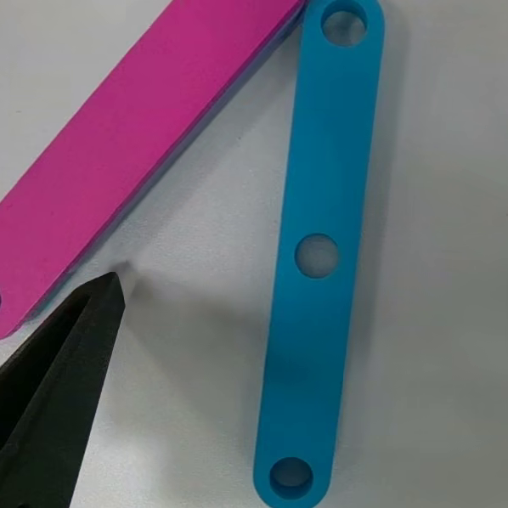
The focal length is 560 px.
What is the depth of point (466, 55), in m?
0.129
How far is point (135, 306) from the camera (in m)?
0.133
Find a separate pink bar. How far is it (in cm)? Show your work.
Position in the image: (207, 36)
Endpoints: (74, 116), (147, 182)
Size in pixels = √((147 − 74)² + (182 − 116)²) = 98 px
True size ≈ 2.1 cm
Distance = focal length × true size ÷ size in pixels = 560 × 2.1 ÷ 98 = 12.0 cm
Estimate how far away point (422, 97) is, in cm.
13.0
